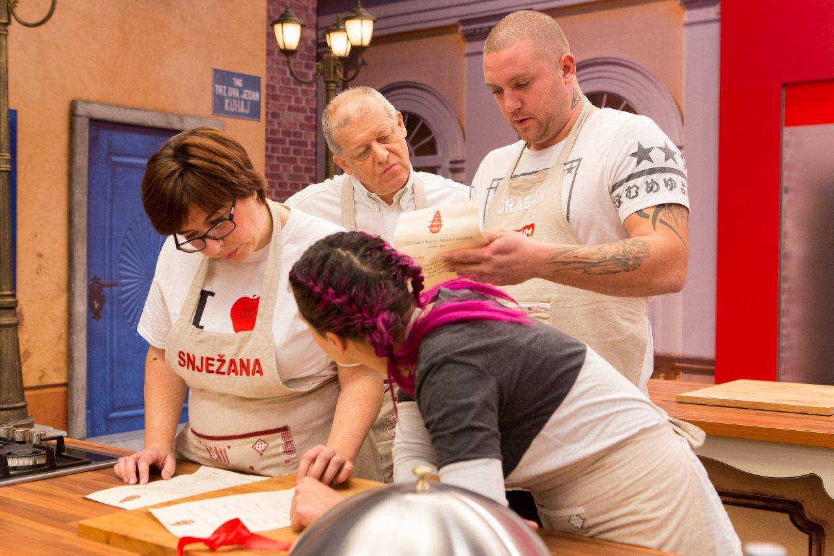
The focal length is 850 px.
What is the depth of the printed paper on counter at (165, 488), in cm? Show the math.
Endpoints: (85, 496), (266, 477)
Real span ≈ 36.6 cm
Apparent span = sqrt((266 - 85)^2 + (496 - 477)^2) = 182 px
Distance from the camera = focal length * real span / apparent span = 850 * 36.6 / 182 = 170.9 cm
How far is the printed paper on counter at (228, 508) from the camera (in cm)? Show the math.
Endpoints: (150, 513), (292, 500)
Real span ≈ 24.9 cm
Apparent span = sqrt((292 - 150)^2 + (513 - 500)^2) = 143 px
Distance from the camera = focal length * real span / apparent span = 850 * 24.9 / 143 = 148.0 cm
